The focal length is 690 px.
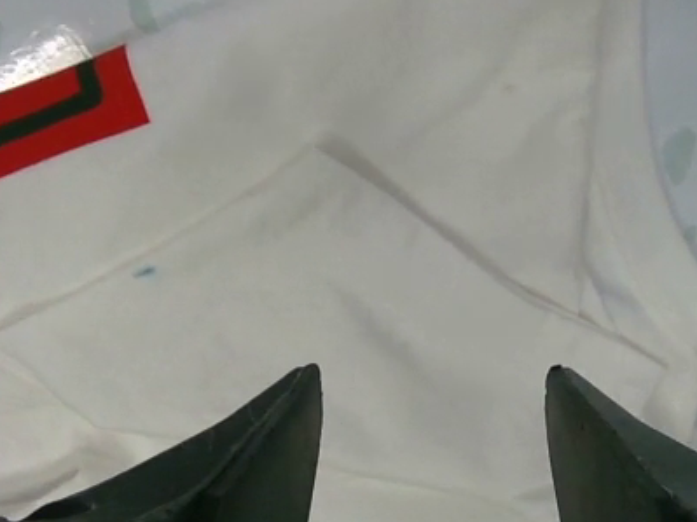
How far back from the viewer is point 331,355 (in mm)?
290

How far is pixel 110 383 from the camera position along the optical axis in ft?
0.977

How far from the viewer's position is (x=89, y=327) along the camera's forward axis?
0.288 meters

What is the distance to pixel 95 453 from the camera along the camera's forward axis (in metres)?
0.312

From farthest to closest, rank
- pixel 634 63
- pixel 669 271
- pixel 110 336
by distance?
pixel 110 336, pixel 669 271, pixel 634 63

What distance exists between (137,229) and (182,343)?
0.164ft

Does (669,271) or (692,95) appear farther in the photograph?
(669,271)

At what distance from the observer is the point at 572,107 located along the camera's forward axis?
0.247 meters

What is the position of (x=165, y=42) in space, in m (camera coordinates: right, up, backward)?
(-0.061, 0.073, -0.245)

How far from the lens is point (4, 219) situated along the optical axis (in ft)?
0.892

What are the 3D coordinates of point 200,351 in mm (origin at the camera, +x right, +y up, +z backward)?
(-60, -38, -291)

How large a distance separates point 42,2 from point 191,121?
0.058 meters

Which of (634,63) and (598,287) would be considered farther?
(598,287)

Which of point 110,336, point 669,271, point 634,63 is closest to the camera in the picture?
point 634,63

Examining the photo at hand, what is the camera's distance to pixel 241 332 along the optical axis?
0.287 meters

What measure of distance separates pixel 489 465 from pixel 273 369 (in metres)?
0.109

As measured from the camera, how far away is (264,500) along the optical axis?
100mm

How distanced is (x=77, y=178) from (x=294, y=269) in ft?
0.276

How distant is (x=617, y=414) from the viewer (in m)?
0.106

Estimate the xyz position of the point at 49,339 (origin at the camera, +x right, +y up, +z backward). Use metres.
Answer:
(-0.119, -0.032, -0.290)

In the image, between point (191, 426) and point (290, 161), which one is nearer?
point (290, 161)

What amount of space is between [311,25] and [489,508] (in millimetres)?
228

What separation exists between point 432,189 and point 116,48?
0.390ft
